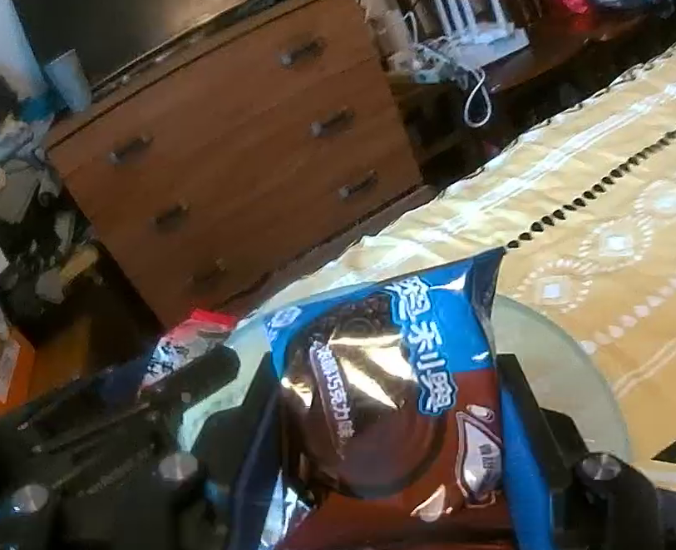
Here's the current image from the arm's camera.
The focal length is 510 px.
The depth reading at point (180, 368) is 23.3 cm.
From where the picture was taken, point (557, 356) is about 33.0 cm away.
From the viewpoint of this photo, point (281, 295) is 69.4 cm away.
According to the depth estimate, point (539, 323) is 34.6 cm from the camera.
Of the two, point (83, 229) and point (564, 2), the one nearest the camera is point (83, 229).
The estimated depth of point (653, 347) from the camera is 40.4 cm.
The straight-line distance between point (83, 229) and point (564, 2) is 167.7 cm.
